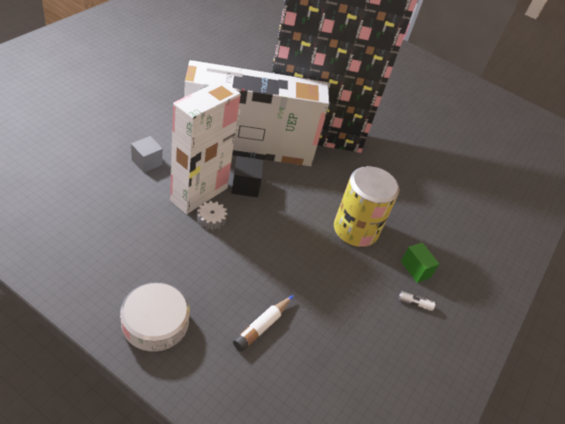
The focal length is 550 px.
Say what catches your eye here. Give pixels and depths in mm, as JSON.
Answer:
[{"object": "box", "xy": [202, 144], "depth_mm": 770}]

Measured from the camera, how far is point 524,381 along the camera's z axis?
5.097 feet

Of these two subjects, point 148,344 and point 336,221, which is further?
point 336,221

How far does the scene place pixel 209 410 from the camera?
0.657 m

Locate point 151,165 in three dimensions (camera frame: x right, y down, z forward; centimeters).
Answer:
(-21.2, -7.5, 89.8)

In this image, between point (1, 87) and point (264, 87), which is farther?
point (1, 87)

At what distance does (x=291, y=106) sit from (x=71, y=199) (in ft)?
1.205

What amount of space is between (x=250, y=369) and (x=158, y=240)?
0.238 m

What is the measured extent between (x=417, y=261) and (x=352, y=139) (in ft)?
0.914

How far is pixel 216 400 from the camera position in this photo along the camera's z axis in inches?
26.24

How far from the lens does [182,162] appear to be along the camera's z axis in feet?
2.584

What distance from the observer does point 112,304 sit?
2.391 ft

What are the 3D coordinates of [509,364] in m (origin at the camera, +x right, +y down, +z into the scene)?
(0.648, 0.434, 1.582)

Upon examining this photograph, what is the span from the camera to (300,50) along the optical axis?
87.8cm

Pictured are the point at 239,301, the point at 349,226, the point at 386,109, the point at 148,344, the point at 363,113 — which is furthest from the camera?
the point at 386,109

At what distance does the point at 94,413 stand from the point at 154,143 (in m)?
0.743

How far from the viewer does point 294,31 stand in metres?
0.854

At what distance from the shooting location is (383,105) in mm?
1139
